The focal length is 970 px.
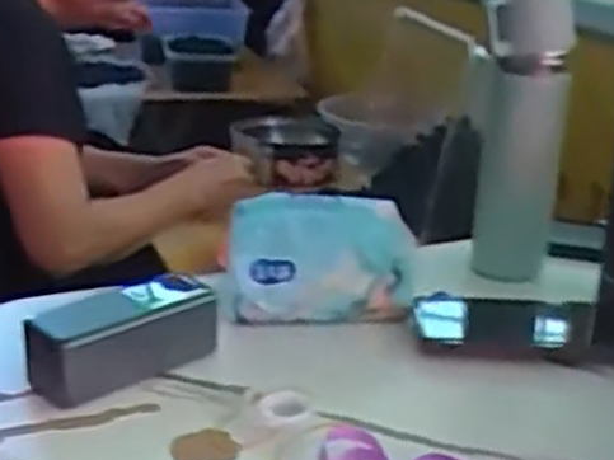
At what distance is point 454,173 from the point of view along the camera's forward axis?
1419 millimetres

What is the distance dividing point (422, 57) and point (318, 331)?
87.3 centimetres

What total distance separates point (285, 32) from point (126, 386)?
1872mm

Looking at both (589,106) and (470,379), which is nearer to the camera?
(470,379)

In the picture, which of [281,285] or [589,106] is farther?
[589,106]

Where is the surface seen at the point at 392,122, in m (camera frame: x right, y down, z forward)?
(0.145, -0.182, 1.652)

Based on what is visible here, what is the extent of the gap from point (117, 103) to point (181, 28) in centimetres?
39.7

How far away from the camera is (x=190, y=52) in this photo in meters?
2.23

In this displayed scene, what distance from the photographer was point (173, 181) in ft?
4.45

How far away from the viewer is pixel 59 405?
641 mm

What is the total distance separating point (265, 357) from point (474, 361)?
15.8cm

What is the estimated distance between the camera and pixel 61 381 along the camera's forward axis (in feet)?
2.07

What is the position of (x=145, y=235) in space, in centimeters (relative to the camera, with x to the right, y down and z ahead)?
(-22.0, 0.8, 133.1)

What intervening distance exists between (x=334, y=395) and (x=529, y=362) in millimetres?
146

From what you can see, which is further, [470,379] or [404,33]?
[404,33]

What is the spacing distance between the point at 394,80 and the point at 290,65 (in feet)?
2.47

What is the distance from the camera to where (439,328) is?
2.423 ft

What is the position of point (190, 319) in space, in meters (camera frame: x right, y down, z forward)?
(-0.081, 0.062, 0.673)

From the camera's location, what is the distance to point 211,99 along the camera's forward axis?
2.32 m

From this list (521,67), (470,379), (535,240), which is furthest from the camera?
(535,240)

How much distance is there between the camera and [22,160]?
1.18 m

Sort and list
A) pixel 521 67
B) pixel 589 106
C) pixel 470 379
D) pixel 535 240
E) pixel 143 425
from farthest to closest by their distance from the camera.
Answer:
pixel 589 106 → pixel 535 240 → pixel 521 67 → pixel 470 379 → pixel 143 425

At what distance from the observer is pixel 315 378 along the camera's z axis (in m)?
0.72
